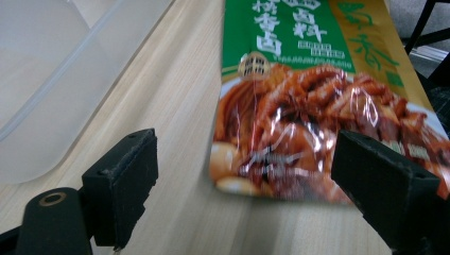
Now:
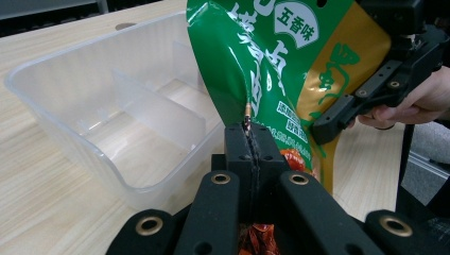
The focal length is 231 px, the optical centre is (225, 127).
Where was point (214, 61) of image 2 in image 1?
out of view
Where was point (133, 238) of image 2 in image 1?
on the gripper
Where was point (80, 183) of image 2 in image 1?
out of view
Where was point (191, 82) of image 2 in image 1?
out of view
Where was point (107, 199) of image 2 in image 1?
out of view
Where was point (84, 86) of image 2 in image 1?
out of view
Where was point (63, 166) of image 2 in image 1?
out of view
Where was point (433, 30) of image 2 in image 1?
out of view
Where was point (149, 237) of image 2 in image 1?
on the gripper
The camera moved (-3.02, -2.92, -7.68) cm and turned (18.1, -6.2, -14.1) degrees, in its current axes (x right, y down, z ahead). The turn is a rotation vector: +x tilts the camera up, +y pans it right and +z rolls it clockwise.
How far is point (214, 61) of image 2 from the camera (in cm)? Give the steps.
Match in image 1: out of view, so can't triangulate
Depth ≈ 12.6 cm
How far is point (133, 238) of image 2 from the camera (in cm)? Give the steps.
Match in image 1: it moves with the camera, so can't triangulate
Depth ≈ 5.3 cm
